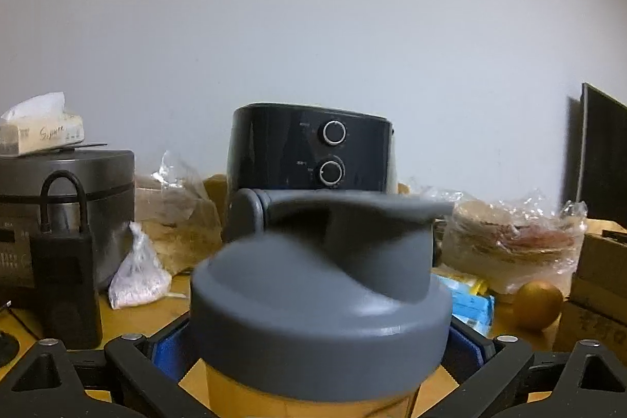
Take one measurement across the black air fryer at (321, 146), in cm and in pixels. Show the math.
True size ~ 25.3 cm
Endpoints: (229, 149), (390, 145)
Size in pixels = sqrt((390 - 229)**2 + (149 - 145)**2) = 161 px
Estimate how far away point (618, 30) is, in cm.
125.9
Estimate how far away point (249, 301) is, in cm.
9.3
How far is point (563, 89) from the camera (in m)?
1.199
